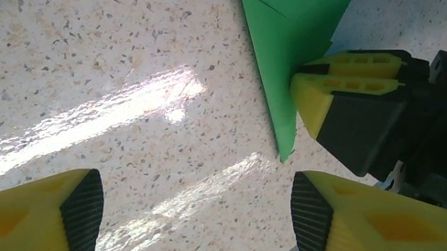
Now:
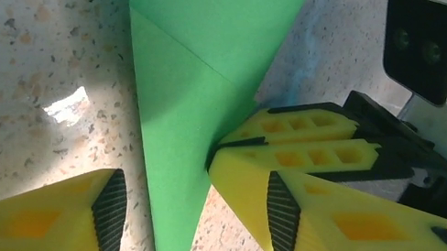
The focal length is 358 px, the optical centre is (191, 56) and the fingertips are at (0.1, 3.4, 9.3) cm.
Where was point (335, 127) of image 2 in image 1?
[385, 64]
